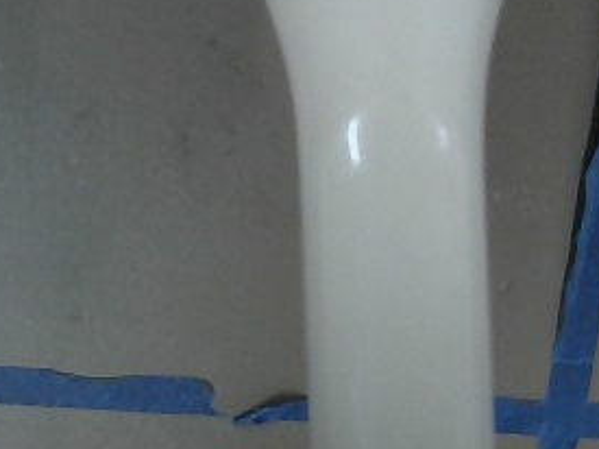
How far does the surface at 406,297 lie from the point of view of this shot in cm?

12.3

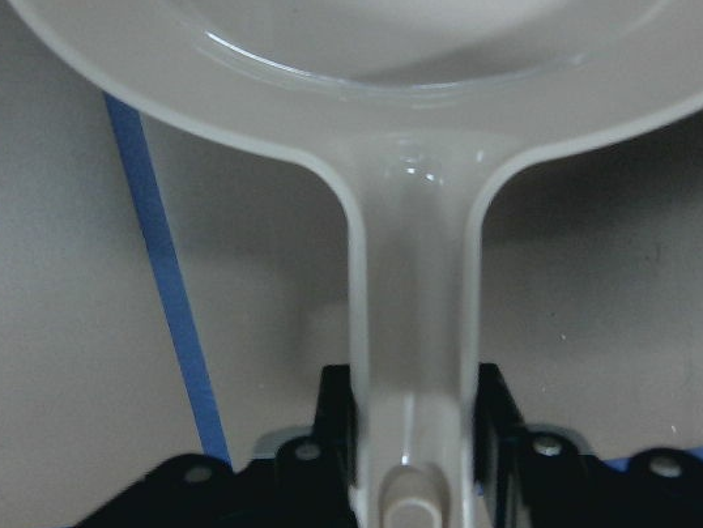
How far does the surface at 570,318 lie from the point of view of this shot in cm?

22.5

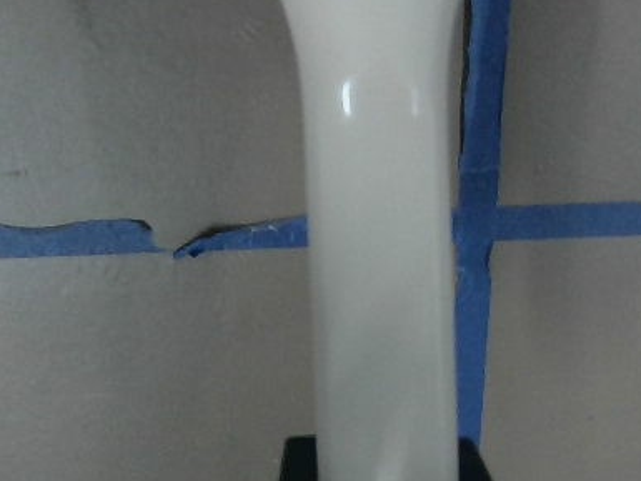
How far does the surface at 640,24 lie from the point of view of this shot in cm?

17.7

